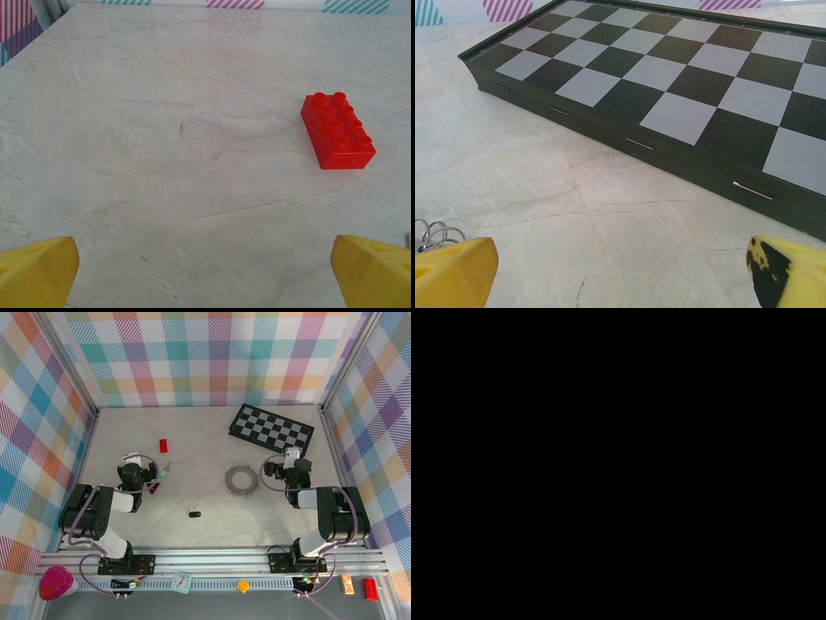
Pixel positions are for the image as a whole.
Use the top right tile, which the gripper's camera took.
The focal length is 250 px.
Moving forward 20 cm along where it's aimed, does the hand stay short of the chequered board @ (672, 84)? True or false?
false
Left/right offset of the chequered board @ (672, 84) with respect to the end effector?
right by 41 mm
